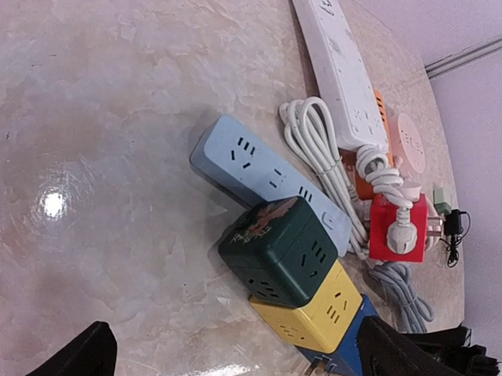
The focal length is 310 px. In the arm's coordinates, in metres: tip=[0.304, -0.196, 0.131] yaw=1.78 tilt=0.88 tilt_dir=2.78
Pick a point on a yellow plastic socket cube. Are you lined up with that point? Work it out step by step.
Yellow plastic socket cube: pixel (318, 325)
Spot straight below the gripper: (137, 300)
Offset right in the image ~ 0.114 m
Offset up in the image ~ -0.022 m
Image right, in the arm's axes = (cos(yaw), sin(yaw)) = (cos(1.78), sin(1.78)) = (-0.208, 0.978)
Image up, in the arm's axes = (-sin(yaw), cos(yaw)) = (-0.978, -0.208)
Move = offset right * image right + offset up * image up = 0.114 * (-0.208, 0.978) + (-0.022) * (-0.978, -0.208) = (-0.002, 0.116) m
Target = tip + move = (0.304, -0.196) + (-0.002, 0.116) = (0.302, -0.080) m
Length of the move = sqrt((-0.002)**2 + 0.116**2) = 0.116 m
Lined up (within 0.02 m)? 0.116 >= 0.02, so no
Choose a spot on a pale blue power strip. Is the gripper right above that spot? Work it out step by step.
Pale blue power strip: pixel (229, 153)
Spot straight below the gripper: (137, 300)
Offset right in the image ~ 0.058 m
Offset up in the image ~ 0.107 m
Image right, in the arm's axes = (cos(yaw), sin(yaw)) = (cos(1.78), sin(1.78)) = (-0.208, 0.978)
Image up, in the arm's axes = (-sin(yaw), cos(yaw)) = (-0.978, -0.208)
Move = offset right * image right + offset up * image up = 0.058 * (-0.208, 0.978) + 0.107 * (-0.978, -0.208) = (-0.117, 0.034) m
Target = tip + move = (0.304, -0.196) + (-0.117, 0.034) = (0.187, -0.162) m
Length of the move = sqrt((-0.117)**2 + 0.034**2) = 0.122 m
Lined up (within 0.02 m)? 0.122 >= 0.02, so no
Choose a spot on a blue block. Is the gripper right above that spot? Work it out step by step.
Blue block: pixel (344, 361)
Spot straight below the gripper: (137, 300)
Offset right in the image ~ 0.156 m
Offset up in the image ~ -0.065 m
Image right, in the arm's axes = (cos(yaw), sin(yaw)) = (cos(1.78), sin(1.78)) = (-0.208, 0.978)
Image up, in the arm's axes = (-sin(yaw), cos(yaw)) = (-0.978, -0.208)
Move = offset right * image right + offset up * image up = 0.156 * (-0.208, 0.978) + (-0.065) * (-0.978, -0.208) = (0.031, 0.166) m
Target = tip + move = (0.304, -0.196) + (0.031, 0.166) = (0.335, -0.030) m
Length of the move = sqrt(0.031**2 + 0.166**2) = 0.169 m
Lined up (within 0.02 m)? 0.169 >= 0.02, so no
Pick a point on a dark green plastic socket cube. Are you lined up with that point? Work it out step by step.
Dark green plastic socket cube: pixel (279, 249)
Spot straight below the gripper: (137, 300)
Offset right in the image ~ 0.066 m
Offset up in the image ~ 0.034 m
Image right, in the arm's axes = (cos(yaw), sin(yaw)) = (cos(1.78), sin(1.78)) = (-0.208, 0.978)
Image up, in the arm's axes = (-sin(yaw), cos(yaw)) = (-0.978, -0.208)
Move = offset right * image right + offset up * image up = 0.066 * (-0.208, 0.978) + 0.034 * (-0.978, -0.208) = (-0.047, 0.057) m
Target = tip + move = (0.304, -0.196) + (-0.047, 0.057) = (0.257, -0.139) m
Length of the move = sqrt((-0.047)**2 + 0.057**2) = 0.074 m
Lined up (within 0.02 m)? 0.074 >= 0.02, so no
